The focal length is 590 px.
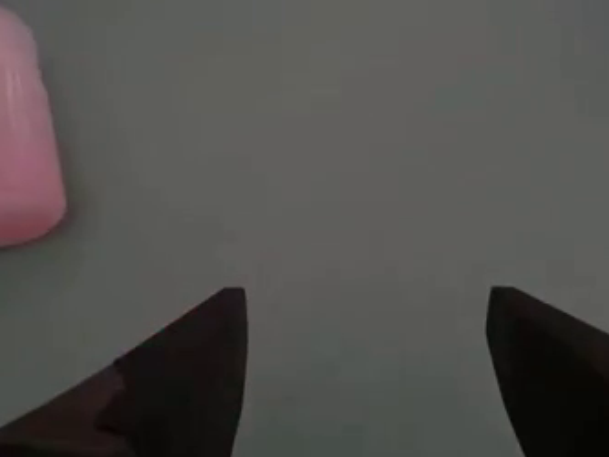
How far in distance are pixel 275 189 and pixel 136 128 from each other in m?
0.05

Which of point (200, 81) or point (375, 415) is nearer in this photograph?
point (375, 415)

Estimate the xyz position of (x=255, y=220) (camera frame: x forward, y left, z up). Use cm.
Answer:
(17.6, 1.5, 0.2)

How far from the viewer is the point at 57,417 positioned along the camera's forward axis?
0.06 meters

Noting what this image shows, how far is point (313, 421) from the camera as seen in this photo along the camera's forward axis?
155mm

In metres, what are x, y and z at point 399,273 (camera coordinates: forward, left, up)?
(0.172, -0.028, -0.013)

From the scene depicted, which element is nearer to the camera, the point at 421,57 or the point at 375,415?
the point at 375,415

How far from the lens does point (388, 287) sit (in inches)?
6.70

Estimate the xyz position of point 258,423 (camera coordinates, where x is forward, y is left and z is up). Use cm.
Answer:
(15.4, 1.2, -5.0)

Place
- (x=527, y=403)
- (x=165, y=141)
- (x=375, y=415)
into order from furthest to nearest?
(x=165, y=141) → (x=375, y=415) → (x=527, y=403)

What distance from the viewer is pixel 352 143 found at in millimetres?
187

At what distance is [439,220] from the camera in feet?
0.59

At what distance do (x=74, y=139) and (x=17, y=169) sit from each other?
36mm

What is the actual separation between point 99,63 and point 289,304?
10.1 centimetres

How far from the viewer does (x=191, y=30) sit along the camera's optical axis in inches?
7.85

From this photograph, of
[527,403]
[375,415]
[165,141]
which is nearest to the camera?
[527,403]

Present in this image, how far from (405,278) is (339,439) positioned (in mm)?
48

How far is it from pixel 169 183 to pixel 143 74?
0.135ft

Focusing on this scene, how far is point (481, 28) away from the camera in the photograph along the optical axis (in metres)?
0.21

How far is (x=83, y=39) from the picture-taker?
195mm

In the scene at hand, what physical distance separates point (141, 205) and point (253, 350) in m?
0.05

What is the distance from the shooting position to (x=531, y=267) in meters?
0.17

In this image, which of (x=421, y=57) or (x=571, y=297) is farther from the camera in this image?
(x=421, y=57)
